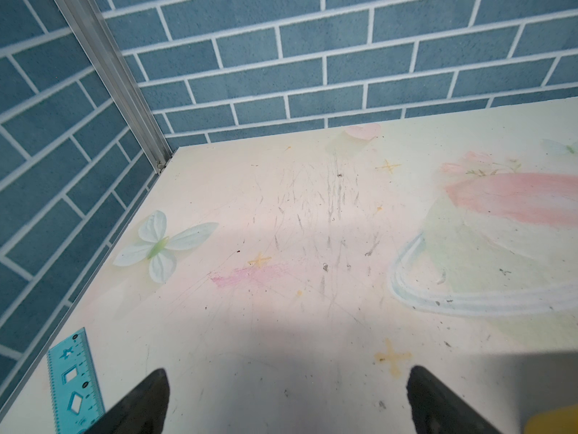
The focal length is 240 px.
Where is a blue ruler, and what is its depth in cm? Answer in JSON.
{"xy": [75, 379], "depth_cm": 19.1}
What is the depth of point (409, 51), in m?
0.336
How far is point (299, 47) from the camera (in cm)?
34.2
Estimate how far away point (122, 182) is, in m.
0.399
